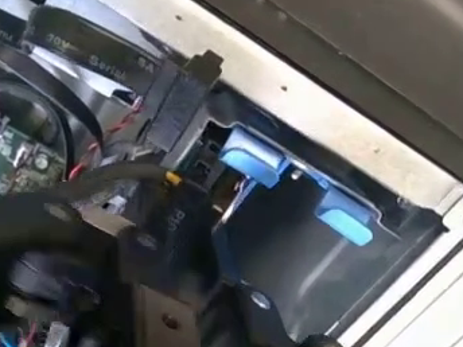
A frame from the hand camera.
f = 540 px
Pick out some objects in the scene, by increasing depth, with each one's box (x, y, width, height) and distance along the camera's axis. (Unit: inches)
blue plastic latch: [221, 128, 68, 60]; 5.5 in
blue plastic latch: [315, 187, 59, 59]; 5.7 in

